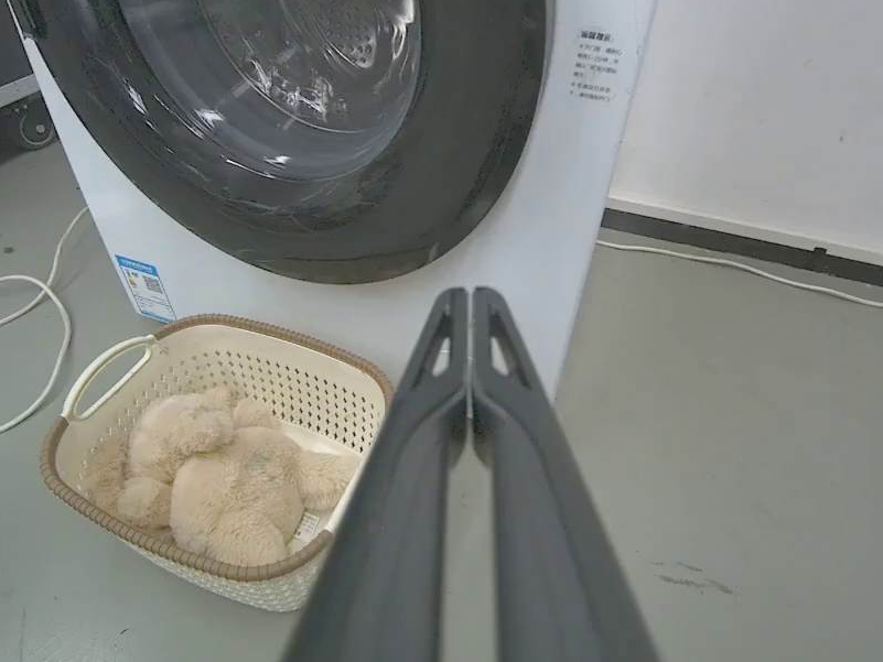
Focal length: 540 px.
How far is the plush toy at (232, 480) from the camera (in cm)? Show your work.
Physical size ≈ 19.4 cm
Opposite edges: (131, 431), (301, 514)
Size in the image = sqrt((301 - 131)^2 + (514 - 431)^2) = 189 px
Depth = focal length * physical size / size in the image = 540 * 19.4 / 189 = 55.4 cm
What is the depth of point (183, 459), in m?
0.533
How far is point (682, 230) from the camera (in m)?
1.003
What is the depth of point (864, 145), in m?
0.825
